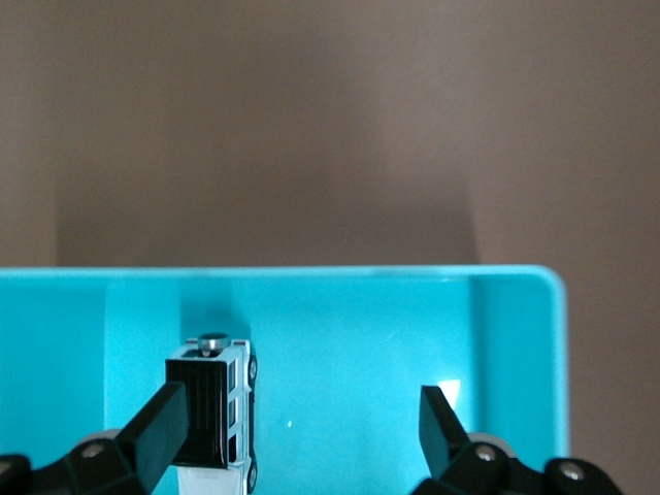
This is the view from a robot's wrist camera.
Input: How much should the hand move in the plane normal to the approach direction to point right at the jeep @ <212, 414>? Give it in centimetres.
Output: Left 6.0 cm / down 4.6 cm.
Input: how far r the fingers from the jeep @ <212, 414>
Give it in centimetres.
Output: 10.2 cm.
